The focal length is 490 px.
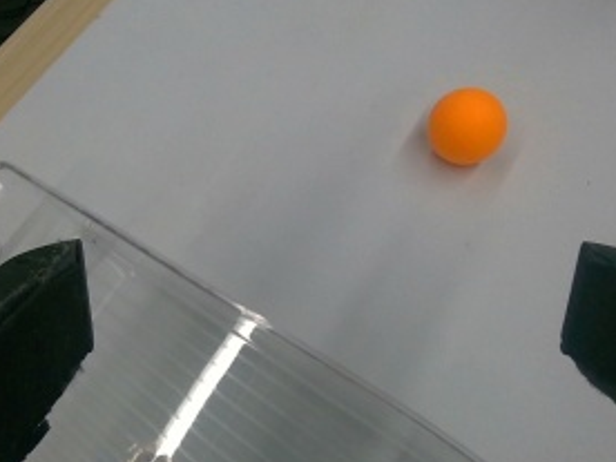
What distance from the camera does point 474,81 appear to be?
30.4 centimetres

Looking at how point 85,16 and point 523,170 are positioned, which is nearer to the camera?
point 523,170

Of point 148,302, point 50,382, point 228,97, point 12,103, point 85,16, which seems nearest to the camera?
point 50,382

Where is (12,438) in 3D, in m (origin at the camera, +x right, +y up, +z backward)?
(-0.041, -0.029, -0.065)

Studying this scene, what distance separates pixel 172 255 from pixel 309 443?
129mm

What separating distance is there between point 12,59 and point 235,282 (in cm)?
30.5

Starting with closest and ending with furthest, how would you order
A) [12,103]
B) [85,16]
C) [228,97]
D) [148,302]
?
[148,302], [228,97], [12,103], [85,16]

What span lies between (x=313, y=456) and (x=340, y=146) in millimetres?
173

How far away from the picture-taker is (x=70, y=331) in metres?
0.079

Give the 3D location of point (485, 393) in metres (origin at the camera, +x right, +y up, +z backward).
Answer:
(0.082, -0.076, -0.230)

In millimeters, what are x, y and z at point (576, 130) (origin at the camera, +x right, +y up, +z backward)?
(152, 57, -280)

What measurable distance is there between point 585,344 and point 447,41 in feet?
0.955

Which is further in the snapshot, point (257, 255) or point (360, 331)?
point (257, 255)

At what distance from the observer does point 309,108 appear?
31.4 centimetres

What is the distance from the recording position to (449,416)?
0.228m

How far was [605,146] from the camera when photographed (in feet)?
0.896

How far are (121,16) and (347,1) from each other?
0.181 metres

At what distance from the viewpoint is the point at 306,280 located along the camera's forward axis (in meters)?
0.266

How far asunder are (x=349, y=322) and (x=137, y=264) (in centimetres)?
12.9

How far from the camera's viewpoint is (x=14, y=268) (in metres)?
0.076

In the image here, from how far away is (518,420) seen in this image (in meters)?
0.224

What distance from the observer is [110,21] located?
0.380m

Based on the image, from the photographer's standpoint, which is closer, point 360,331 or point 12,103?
point 360,331
